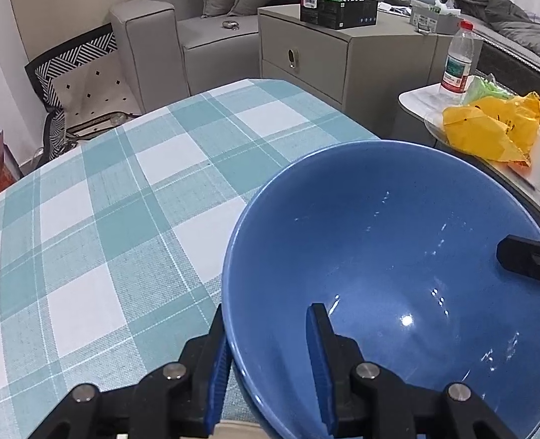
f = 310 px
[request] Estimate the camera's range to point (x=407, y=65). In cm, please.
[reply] Roughly 69.9 centimetres from the viewpoint.
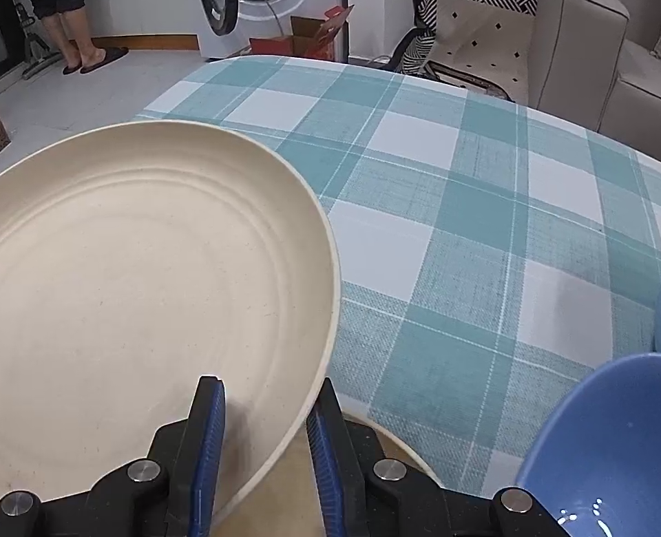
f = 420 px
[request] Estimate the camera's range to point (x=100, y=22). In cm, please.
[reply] Roughly 166.1 centimetres from the viewpoint.
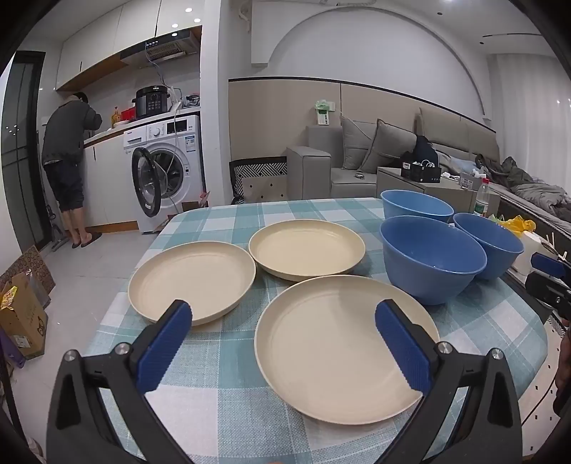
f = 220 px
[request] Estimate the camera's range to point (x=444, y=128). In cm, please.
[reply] Roughly 175.3 centimetres from the viewpoint.
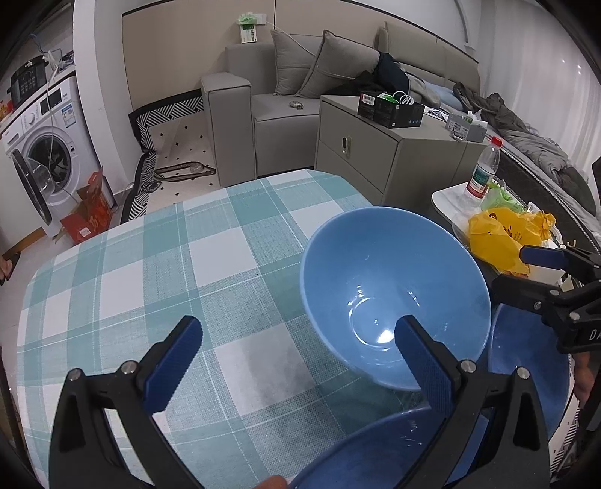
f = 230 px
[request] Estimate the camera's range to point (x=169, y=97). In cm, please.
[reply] Roughly 112.3 centimetres from the viewpoint.
